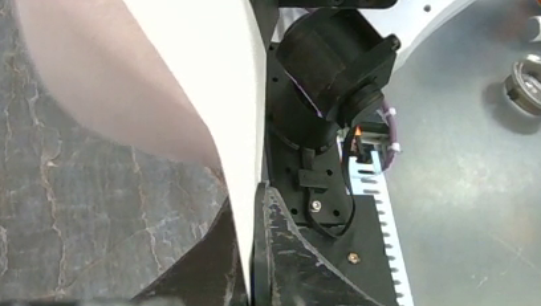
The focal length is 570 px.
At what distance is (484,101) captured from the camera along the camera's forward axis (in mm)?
658

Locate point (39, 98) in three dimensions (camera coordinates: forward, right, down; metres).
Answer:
(0.478, -0.196, -0.046)

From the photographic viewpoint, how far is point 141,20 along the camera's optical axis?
0.107 metres

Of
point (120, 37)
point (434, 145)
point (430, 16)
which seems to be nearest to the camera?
point (120, 37)

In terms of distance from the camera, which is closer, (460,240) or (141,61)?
(141,61)

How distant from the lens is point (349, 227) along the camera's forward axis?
1.651 feet

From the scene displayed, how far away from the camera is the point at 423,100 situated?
629mm

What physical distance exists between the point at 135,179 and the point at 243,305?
40.5 centimetres

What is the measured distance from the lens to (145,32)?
4.21 inches

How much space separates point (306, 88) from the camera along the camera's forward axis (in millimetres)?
431

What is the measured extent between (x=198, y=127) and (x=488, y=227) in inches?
20.09

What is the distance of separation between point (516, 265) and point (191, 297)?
54.1 centimetres

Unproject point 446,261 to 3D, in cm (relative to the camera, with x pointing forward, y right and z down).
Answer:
(53.0, 16.0, 9.9)

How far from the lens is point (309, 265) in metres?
0.093

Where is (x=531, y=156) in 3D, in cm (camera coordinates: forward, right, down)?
(63.6, 28.7, 0.4)

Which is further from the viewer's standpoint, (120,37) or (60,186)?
(60,186)

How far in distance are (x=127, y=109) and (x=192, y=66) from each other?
17 millimetres

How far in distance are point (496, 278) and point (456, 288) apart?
0.048m

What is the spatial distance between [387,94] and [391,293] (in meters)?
0.220

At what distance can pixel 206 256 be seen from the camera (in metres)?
0.097

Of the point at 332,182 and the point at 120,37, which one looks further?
the point at 332,182

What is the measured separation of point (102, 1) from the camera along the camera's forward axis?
10.6cm

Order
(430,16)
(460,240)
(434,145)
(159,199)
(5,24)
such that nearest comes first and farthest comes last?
(430,16)
(159,199)
(5,24)
(460,240)
(434,145)
